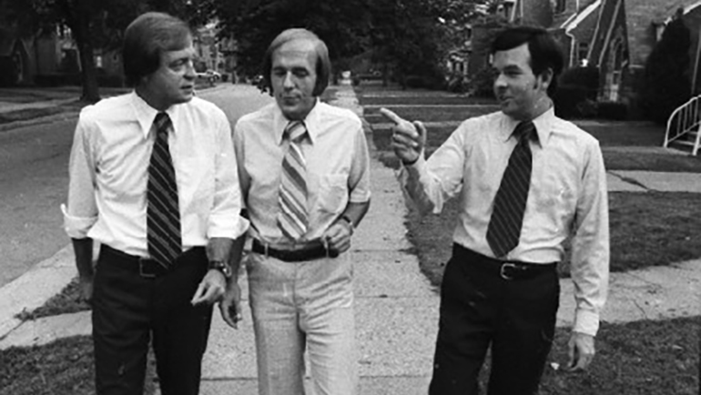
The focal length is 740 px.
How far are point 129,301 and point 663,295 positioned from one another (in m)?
4.41

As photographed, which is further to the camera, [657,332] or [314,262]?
[657,332]

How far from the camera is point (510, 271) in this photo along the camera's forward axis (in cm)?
266

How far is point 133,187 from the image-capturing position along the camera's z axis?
2545mm

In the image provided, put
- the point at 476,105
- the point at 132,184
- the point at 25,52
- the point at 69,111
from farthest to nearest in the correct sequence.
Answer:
the point at 25,52 > the point at 476,105 > the point at 69,111 > the point at 132,184

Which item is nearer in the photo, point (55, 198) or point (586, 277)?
point (586, 277)

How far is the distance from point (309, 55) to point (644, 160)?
502 inches

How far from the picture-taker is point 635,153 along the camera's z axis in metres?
15.3

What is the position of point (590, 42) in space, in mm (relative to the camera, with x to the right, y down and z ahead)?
(10771, -6970, 33188)

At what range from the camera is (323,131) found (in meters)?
2.71

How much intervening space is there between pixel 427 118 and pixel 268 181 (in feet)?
69.8

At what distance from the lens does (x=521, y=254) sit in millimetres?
2674

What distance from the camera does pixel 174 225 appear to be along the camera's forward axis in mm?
2553

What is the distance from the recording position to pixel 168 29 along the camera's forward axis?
2469 mm

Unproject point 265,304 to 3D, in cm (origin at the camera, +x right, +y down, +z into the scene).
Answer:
(-31, 39, 270)

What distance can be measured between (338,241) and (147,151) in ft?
2.44

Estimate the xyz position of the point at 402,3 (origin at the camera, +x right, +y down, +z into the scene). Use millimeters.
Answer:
(1075, -3990, 15172)

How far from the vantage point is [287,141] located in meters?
2.68

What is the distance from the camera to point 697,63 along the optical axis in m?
21.4

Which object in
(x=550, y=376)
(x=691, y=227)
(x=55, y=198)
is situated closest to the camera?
(x=550, y=376)

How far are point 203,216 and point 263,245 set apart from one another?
245mm

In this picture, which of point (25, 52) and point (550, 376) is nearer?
point (550, 376)

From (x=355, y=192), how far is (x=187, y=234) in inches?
25.4
